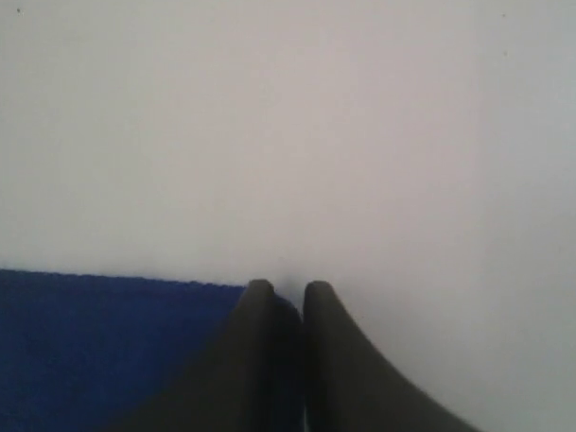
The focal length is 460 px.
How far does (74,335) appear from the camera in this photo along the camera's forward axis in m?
0.125

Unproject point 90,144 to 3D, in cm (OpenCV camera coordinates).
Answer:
(-6.3, -2.3, 14.9)

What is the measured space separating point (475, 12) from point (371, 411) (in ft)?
0.440

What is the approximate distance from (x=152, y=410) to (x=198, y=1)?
13.9 cm

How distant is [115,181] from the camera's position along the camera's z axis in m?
0.145

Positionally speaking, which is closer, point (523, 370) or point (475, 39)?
point (523, 370)

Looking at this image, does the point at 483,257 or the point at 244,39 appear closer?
the point at 483,257

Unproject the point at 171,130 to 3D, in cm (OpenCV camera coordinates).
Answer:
(-3.7, -2.7, 14.8)

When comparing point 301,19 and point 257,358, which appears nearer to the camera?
point 257,358

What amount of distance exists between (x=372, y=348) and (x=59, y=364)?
0.085 metres

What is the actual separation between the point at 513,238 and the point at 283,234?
0.064 m

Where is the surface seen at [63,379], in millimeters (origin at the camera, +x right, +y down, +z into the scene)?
(-58, 42, 123)

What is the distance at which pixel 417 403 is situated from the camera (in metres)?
0.069

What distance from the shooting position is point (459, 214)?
0.133 m

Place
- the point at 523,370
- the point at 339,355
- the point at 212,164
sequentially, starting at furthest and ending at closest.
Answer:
1. the point at 212,164
2. the point at 523,370
3. the point at 339,355

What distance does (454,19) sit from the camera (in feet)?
0.491

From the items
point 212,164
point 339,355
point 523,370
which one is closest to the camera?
point 339,355

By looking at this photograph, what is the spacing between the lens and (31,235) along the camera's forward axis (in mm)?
142

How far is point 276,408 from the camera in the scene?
0.117 metres

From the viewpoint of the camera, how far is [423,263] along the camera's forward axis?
131 mm

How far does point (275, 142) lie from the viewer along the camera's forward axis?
144 mm

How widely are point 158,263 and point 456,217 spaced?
0.087 metres

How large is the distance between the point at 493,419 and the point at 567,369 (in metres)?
0.023
